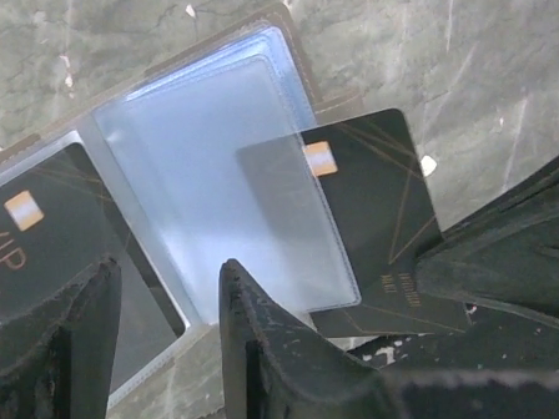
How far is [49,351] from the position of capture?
3.06 inches

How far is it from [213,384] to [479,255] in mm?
125

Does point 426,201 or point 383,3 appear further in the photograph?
point 383,3

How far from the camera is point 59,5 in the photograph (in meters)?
0.168

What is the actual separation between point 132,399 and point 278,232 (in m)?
0.097

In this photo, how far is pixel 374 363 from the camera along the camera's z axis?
0.877 feet

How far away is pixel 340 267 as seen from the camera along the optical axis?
189 millimetres

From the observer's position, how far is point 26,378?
0.211ft

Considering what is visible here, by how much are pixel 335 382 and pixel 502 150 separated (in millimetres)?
226

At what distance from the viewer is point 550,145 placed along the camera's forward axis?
0.281m

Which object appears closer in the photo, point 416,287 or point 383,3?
point 416,287

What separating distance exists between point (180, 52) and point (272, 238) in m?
0.074

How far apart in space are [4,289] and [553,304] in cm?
16.5

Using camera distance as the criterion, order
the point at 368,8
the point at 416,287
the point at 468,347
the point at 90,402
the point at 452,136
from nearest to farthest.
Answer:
the point at 90,402 → the point at 416,287 → the point at 368,8 → the point at 452,136 → the point at 468,347

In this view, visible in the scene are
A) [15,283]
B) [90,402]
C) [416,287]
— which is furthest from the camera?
[416,287]

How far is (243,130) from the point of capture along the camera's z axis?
0.588 ft

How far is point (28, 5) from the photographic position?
6.43 inches

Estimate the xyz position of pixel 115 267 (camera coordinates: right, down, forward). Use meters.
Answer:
(-0.042, 0.015, 0.134)

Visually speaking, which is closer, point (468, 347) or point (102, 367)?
point (102, 367)

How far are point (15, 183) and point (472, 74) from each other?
0.641 feet

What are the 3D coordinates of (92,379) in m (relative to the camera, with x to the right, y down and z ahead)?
(-0.038, 0.034, 0.104)

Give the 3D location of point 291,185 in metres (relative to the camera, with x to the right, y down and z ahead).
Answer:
(0.003, -0.008, 0.180)

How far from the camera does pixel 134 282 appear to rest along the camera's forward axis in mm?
190
